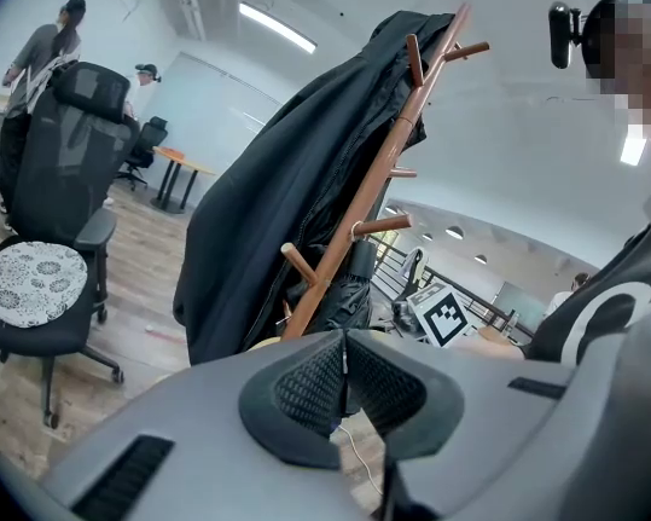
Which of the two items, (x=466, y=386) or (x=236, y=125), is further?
(x=236, y=125)

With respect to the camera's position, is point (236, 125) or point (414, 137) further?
point (236, 125)

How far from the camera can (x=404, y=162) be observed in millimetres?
4126

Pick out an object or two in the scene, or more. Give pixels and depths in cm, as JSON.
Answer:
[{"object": "rack", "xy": [362, 201], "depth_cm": 27.1}]

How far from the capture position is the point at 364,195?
0.269 metres

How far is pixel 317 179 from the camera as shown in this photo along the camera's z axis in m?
0.278

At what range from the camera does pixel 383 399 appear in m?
0.071

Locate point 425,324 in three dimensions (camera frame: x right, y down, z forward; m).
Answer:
(0.121, 0.081, 0.201)

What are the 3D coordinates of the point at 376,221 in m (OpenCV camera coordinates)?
(0.072, -0.055, 0.249)

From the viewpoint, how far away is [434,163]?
11.686ft

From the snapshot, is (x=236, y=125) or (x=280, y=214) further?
(x=236, y=125)

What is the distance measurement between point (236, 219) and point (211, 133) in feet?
11.635

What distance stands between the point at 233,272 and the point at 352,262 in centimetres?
20.5

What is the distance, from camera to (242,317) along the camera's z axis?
330 millimetres

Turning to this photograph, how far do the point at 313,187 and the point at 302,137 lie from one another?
8.4cm

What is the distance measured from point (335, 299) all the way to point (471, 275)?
520.1 centimetres

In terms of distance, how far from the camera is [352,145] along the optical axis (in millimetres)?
256

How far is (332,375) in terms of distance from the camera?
9.2 centimetres
